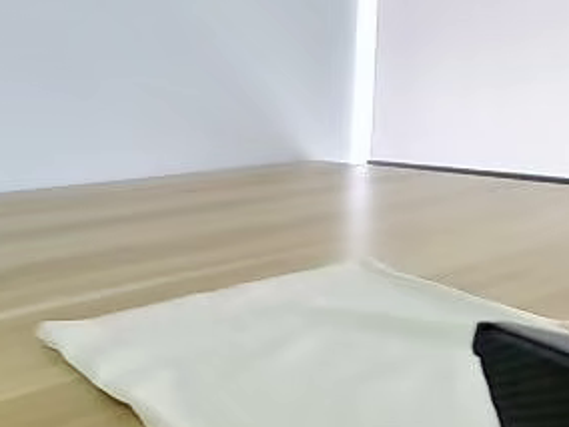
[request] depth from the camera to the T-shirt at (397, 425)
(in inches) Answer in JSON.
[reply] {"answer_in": 10.7}
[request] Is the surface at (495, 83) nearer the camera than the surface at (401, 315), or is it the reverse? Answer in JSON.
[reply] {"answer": "surface at (401, 315)"}
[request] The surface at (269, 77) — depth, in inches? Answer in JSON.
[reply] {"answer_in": 37.1}
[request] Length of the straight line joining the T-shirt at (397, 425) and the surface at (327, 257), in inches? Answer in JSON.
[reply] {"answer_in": 9.5}
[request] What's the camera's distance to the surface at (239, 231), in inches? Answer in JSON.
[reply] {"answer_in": 22.7}
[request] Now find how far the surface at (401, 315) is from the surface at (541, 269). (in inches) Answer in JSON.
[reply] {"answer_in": 6.6}
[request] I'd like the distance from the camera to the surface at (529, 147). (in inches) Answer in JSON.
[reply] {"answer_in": 36.8}
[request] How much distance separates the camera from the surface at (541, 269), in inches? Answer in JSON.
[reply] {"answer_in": 19.8}
